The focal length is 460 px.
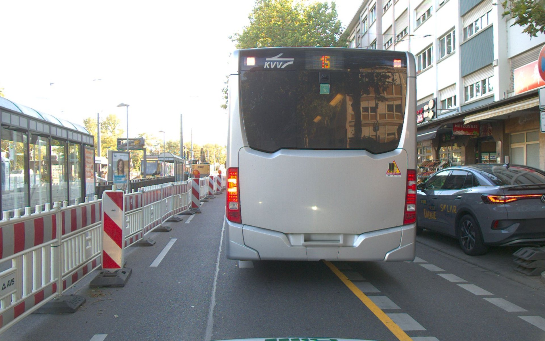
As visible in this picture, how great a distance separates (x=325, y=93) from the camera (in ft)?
18.9

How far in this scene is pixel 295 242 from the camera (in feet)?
18.9

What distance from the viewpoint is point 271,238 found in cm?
580

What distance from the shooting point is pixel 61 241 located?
16.4ft

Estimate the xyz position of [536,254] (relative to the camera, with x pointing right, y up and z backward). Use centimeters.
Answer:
(386, -122, -680)

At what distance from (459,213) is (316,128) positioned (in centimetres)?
449

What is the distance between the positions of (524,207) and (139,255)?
6627 millimetres

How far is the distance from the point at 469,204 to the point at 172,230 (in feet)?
23.0

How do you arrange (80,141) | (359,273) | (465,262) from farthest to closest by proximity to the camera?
(80,141)
(465,262)
(359,273)

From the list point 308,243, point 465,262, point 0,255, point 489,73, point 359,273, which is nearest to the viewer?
point 0,255

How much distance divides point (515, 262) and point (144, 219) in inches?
270

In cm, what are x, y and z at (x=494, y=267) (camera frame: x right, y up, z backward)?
(353, -154, -744)

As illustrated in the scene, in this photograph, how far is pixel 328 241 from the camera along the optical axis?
5746 millimetres

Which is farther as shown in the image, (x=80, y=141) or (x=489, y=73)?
(x=489, y=73)

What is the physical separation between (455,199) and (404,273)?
122 inches

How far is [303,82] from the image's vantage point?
5747 mm

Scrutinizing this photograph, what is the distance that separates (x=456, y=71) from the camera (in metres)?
22.6

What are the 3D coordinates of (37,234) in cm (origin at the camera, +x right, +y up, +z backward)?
(-232, -62, -445)

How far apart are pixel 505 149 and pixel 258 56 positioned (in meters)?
16.3

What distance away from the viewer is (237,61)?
581cm

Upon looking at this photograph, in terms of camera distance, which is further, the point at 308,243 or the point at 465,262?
the point at 465,262

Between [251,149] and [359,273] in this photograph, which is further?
[359,273]

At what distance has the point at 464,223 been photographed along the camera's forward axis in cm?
866
